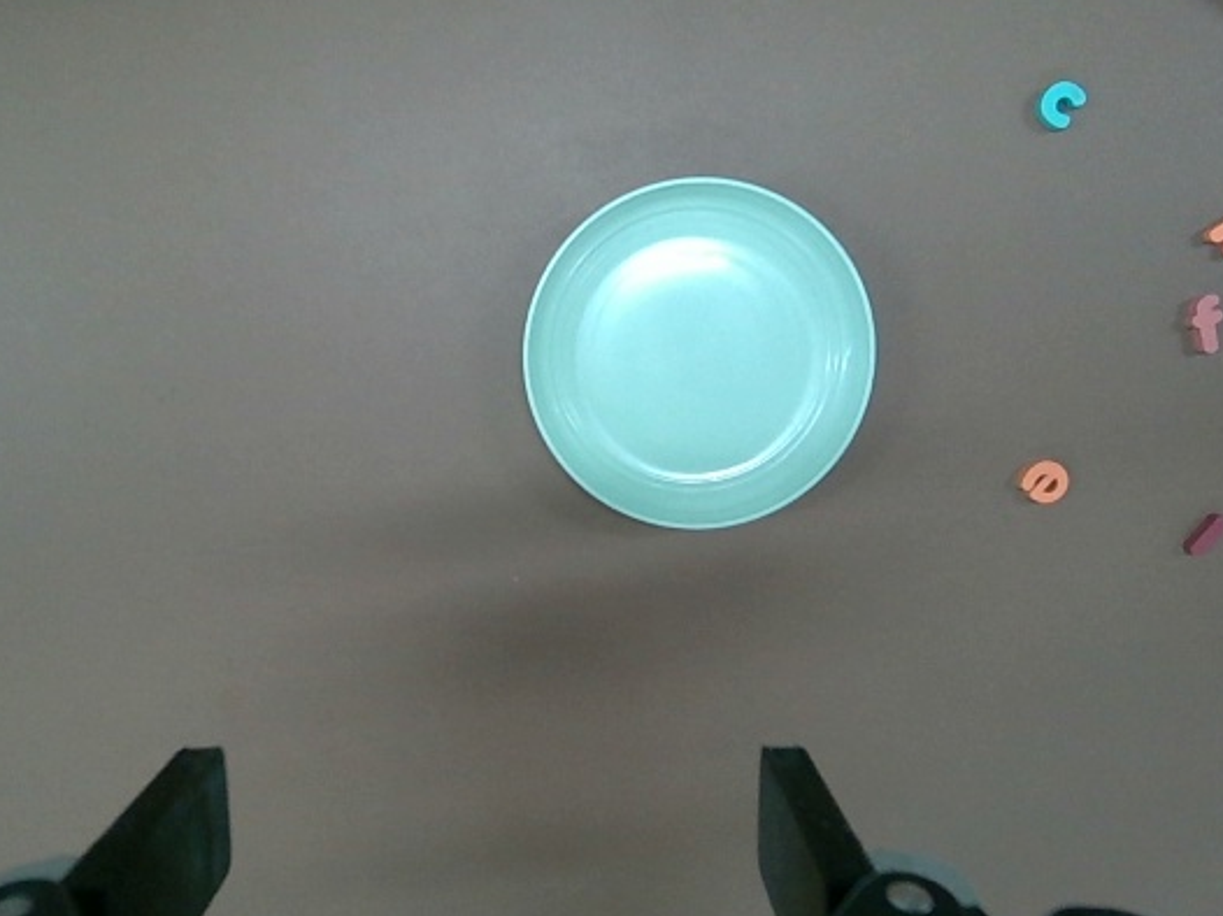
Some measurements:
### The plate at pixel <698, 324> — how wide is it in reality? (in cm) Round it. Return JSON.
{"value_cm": 20}

